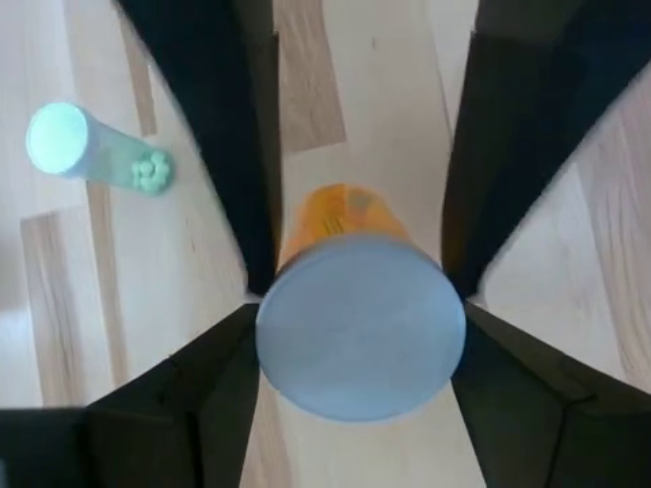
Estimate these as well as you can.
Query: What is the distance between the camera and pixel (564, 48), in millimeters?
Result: Depth: 62 millimeters.
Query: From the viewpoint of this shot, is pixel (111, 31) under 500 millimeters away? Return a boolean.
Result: true
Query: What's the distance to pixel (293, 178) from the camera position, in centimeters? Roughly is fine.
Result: Its depth is about 20 centimeters.
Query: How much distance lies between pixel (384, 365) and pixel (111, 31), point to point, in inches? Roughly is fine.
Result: They're about 9 inches apart.
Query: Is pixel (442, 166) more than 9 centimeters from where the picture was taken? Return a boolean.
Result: true
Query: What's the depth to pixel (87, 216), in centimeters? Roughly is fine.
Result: Looks like 22 centimeters.
